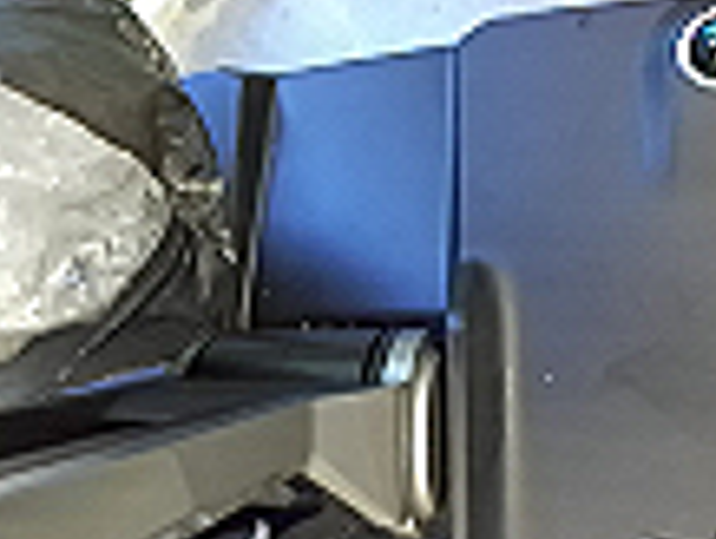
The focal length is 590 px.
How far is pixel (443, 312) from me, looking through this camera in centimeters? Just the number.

40.2

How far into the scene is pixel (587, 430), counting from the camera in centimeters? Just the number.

36.6

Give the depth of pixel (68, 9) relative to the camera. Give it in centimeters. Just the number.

27.9

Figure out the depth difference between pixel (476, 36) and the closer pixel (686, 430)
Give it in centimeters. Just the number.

9.0

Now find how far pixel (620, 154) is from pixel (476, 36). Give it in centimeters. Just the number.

14.1

